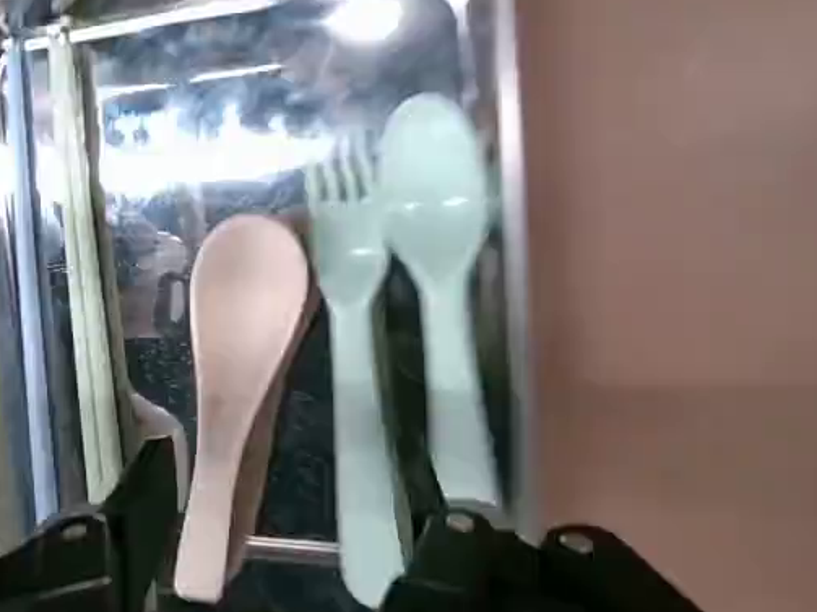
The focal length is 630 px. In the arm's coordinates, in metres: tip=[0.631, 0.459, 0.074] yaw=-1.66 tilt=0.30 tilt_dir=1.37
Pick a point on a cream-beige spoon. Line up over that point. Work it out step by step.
Cream-beige spoon: at (239, 317)
Where the gripper would land: (346, 388)
Gap right in the picture: about -0.028 m
Gap up in the picture: about 0.028 m
Picture right, in the arm's axes = (cos(yaw), sin(yaw)) = (cos(-1.66), sin(-1.66)) = (-0.089, -0.996)
Picture up, in the arm's axes = (-sin(yaw), cos(yaw)) = (0.996, -0.089)
Move = gap right * picture right + gap up * picture up = -0.028 * (-0.089, -0.996) + 0.028 * (0.996, -0.089) = (0.030, 0.025) m
Target = tip + move = (0.631, 0.459) + (0.030, 0.025) = (0.661, 0.484) m
Length of the move = sqrt(0.030^2 + 0.025^2) = 0.039 m
Lined up before the move (within 0.02 m)? 0.039 >= 0.02, so no
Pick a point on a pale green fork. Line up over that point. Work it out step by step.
Pale green fork: at (358, 396)
Where the gripper would land: (346, 388)
Gap right in the picture: about 0.003 m
Gap up in the picture: about -0.003 m
Picture right, in the arm's axes = (cos(yaw), sin(yaw)) = (cos(-1.66), sin(-1.66)) = (-0.089, -0.996)
Picture up, in the arm's axes = (-sin(yaw), cos(yaw)) = (0.996, -0.089)
Move = gap right * picture right + gap up * picture up = 0.003 * (-0.089, -0.996) + (-0.003) * (0.996, -0.089) = (-0.003, -0.003) m
Target = tip + move = (0.631, 0.459) + (-0.003, -0.003) = (0.628, 0.456) m
Length of the move = sqrt((-0.003)^2 + (-0.003)^2) = 0.004 m
Lined up before the move (within 0.02 m)? 0.004 < 0.02, so yes
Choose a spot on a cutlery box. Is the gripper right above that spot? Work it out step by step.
Cutlery box: at (507, 267)
Where the gripper would land: (346, 388)
Gap right in the picture: about 0.049 m
Gap up in the picture: about 0.043 m
Picture right, in the arm's axes = (cos(yaw), sin(yaw)) = (cos(-1.66), sin(-1.66)) = (-0.089, -0.996)
Picture up, in the arm's axes = (-sin(yaw), cos(yaw)) = (0.996, -0.089)
Move = gap right * picture right + gap up * picture up = 0.049 * (-0.089, -0.996) + 0.043 * (0.996, -0.089) = (0.038, -0.053) m
Target = tip + move = (0.631, 0.459) + (0.038, -0.053) = (0.669, 0.406) m
Length of the move = sqrt(0.038^2 + (-0.053)^2) = 0.065 m
Lined up (within 0.02 m)? 0.065 >= 0.02, so no
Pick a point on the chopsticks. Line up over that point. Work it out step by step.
Chopsticks: at (85, 283)
Where the gripper would land: (346, 388)
Gap right in the picture: about -0.103 m
Gap up in the picture: about 0.031 m
Picture right, in the arm's axes = (cos(yaw), sin(yaw)) = (cos(-1.66), sin(-1.66)) = (-0.089, -0.996)
Picture up, in the arm's axes = (-sin(yaw), cos(yaw)) = (0.996, -0.089)
Move = gap right * picture right + gap up * picture up = -0.103 * (-0.089, -0.996) + 0.031 * (0.996, -0.089) = (0.040, 0.100) m
Target = tip + move = (0.631, 0.459) + (0.040, 0.100) = (0.671, 0.559) m
Length of the move = sqrt(0.040^2 + 0.100^2) = 0.108 m
Lined up before the move (within 0.02 m)? 0.108 >= 0.02, so no
